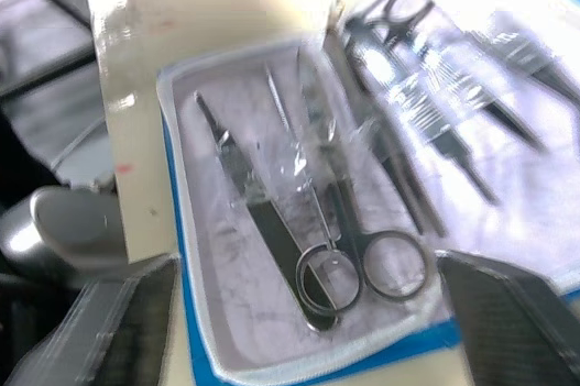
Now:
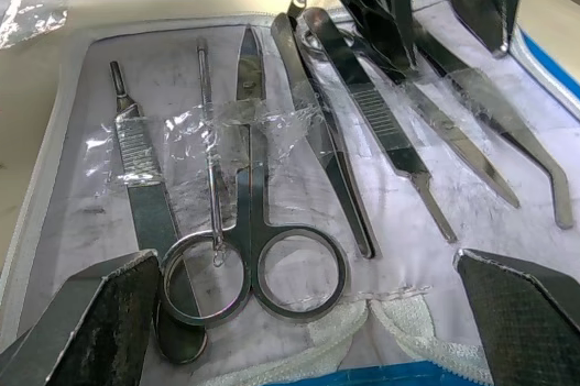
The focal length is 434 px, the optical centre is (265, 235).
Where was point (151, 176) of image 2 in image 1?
[261, 196]
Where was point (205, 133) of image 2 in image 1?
[293, 156]
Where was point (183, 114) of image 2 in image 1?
[270, 140]
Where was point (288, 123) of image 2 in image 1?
[355, 139]
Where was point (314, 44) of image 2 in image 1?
[356, 52]
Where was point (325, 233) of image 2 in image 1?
[400, 224]
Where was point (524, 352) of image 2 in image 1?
on the gripper
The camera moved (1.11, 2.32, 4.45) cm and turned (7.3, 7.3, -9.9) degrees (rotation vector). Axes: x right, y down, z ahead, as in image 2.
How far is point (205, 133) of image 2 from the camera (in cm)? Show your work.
In image 1: (293, 156)
Lens distortion: small
Without the rotation = (293, 156) rotated by (-7.3, -7.3, 9.9) degrees = (246, 213)
Parallax in y = 213 − 133 = 80 px
Pixels from centre = 213 − 235 = -22 px
Depth = (focal length × move down − pixels from centre × move ahead) ÷ parallax = (434 × 2.32 − (-22) × 4.45) ÷ 80 = (1006.88 − (-97.9)) ÷ 80 = 1104.78 ÷ 80 = 13.8 cm
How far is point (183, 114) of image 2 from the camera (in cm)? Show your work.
In image 1: (270, 140)
Lens distortion: small
Without the rotation = (270, 140) rotated by (-7.3, -7.3, 9.9) degrees = (226, 194)
Parallax in y = 194 − 114 = 80 px
Pixels from centre = 194 − 235 = -41 px
Depth = (focal length × move down − pixels from centre × move ahead) ÷ parallax = (434 × 2.32 − (-41) × 4.45) ÷ 80 = (1006.88 − (-182.45)) ÷ 80 = 1189.33 ÷ 80 = 14.9 cm
